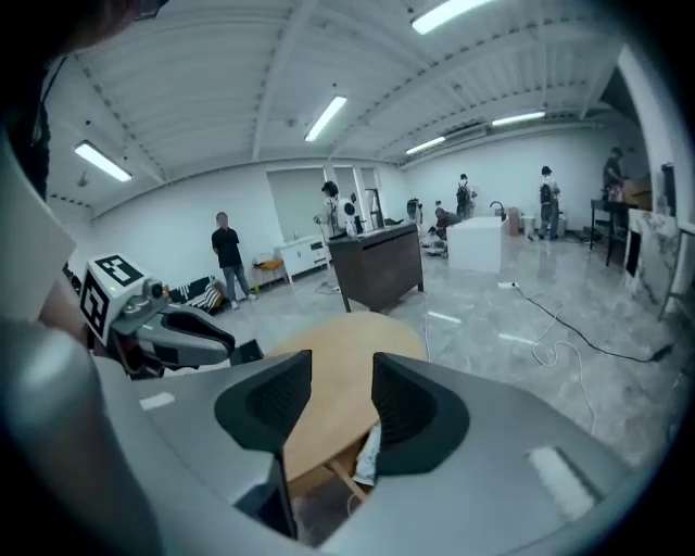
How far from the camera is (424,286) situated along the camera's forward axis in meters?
1.840

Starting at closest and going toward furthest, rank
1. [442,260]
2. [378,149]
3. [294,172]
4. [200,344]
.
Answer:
1. [200,344]
2. [442,260]
3. [294,172]
4. [378,149]

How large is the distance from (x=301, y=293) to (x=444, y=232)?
288.7cm

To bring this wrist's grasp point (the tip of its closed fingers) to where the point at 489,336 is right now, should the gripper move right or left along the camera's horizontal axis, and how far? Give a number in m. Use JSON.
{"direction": "right", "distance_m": 0.999}

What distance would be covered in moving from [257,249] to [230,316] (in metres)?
1.569

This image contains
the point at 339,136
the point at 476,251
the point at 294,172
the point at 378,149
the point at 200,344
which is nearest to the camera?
the point at 200,344

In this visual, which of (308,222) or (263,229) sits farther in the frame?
(308,222)

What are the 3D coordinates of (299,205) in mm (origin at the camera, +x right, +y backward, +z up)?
(-1091, -3721, 1629)

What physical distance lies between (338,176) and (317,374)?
477.7 cm

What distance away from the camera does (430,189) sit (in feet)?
15.136

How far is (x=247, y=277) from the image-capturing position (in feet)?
10.453

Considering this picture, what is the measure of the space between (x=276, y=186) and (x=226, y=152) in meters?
1.290

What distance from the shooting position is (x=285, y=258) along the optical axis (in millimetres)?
3140

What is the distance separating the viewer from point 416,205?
14.978 feet

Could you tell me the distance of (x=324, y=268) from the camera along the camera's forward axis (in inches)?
149.92

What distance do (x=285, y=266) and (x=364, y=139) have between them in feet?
11.722

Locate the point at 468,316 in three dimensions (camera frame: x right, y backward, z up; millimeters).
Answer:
(1005, -1123, -351)

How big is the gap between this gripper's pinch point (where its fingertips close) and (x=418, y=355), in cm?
47.1

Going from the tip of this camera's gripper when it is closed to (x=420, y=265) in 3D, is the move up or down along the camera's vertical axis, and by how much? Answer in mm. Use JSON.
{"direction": "up", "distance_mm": 136}

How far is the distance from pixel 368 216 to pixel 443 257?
2901 millimetres

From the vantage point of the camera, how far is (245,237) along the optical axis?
309.1 centimetres

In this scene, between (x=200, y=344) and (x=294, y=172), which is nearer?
(x=200, y=344)

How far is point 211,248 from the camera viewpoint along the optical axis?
2.725 m

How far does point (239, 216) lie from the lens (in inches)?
116.49

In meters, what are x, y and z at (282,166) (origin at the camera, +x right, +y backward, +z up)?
(-1.433, -3.306, 2.487)

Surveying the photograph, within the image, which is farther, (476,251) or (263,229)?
(263,229)

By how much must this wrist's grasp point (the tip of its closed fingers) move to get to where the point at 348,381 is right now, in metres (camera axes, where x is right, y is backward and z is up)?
(0.017, -0.326, -0.267)
